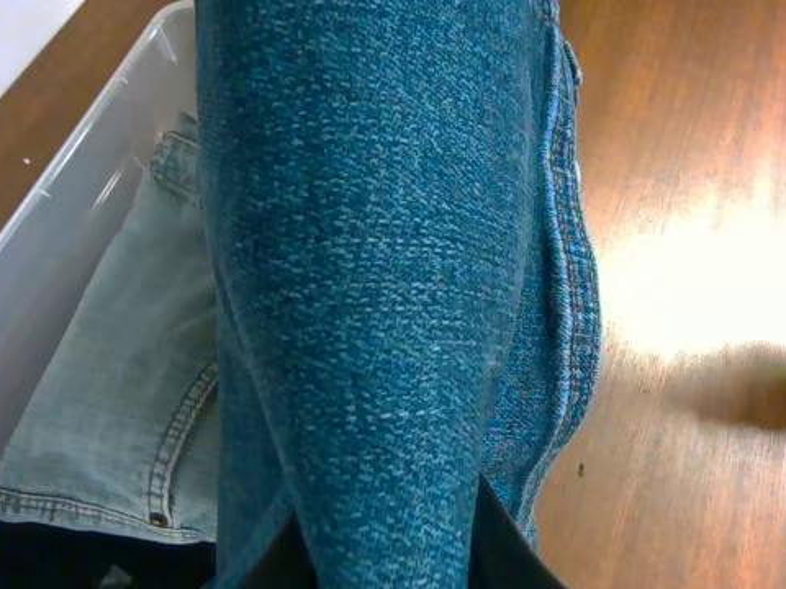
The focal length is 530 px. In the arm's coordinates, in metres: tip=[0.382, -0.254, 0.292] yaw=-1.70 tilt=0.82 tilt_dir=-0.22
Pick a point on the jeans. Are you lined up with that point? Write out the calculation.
Jeans: at (411, 332)
Going straight down, the gripper lands at: (398, 483)
Gap right in the image ~ 0.000 m
Gap up in the image ~ 0.019 m
Image right, in the arm's axes = (cos(yaw), sin(yaw)) = (cos(-1.70), sin(-1.70)) = (-0.129, -0.992)
Image up, in the arm's axes = (-sin(yaw), cos(yaw)) = (0.992, -0.129)
Move = gap right * image right + gap up * image up = 0.000 * (-0.129, -0.992) + 0.019 * (0.992, -0.129) = (0.019, -0.002) m
Goal = tip + move = (0.382, -0.254) + (0.019, -0.002) = (0.401, -0.256) m
Distance to move = sqrt(0.019**2 + (-0.002)**2) = 0.019 m
Lined up (within 0.02 m)? 0.019 < 0.02, so yes
